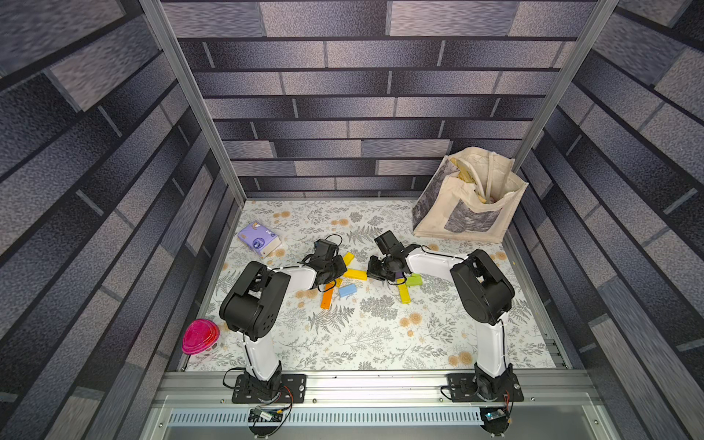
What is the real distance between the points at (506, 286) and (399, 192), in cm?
76.4
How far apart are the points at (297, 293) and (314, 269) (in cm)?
27.3
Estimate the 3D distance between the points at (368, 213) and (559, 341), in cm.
81.9
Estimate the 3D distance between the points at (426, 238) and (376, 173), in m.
0.354
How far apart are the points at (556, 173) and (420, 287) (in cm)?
60.0
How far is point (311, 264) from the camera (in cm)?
80.1
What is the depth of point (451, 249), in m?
1.065
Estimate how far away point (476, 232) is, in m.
1.026
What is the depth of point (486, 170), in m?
1.037
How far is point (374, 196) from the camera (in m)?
1.272
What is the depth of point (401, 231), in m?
1.125
